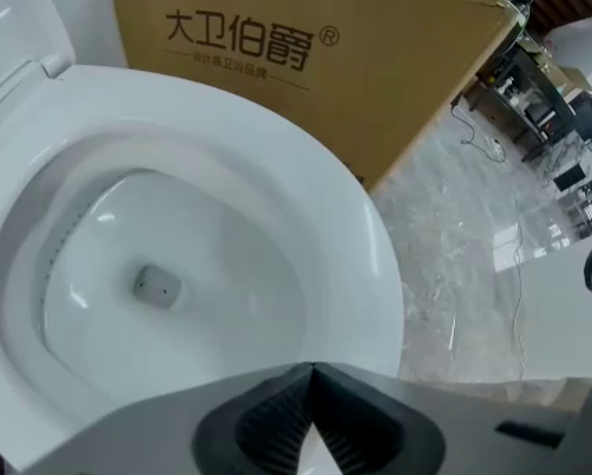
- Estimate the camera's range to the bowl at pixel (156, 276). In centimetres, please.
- 33.9 cm
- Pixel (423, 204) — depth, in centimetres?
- 79.5 cm
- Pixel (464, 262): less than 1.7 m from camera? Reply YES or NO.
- YES
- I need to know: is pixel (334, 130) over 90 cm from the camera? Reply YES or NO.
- NO
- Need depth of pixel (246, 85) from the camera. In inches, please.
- 15.8 in
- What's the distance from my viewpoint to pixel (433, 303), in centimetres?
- 61.0 cm
